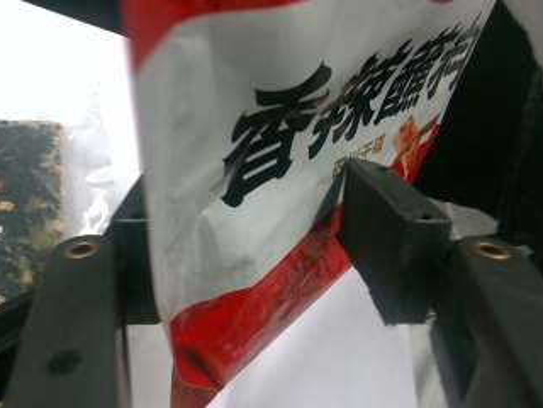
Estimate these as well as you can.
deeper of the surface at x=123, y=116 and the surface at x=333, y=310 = The surface at x=123, y=116
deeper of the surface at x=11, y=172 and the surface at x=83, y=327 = The surface at x=11, y=172
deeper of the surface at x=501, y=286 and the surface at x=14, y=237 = The surface at x=14, y=237
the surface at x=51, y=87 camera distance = 27 centimetres
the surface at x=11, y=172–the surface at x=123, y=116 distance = 12 centimetres
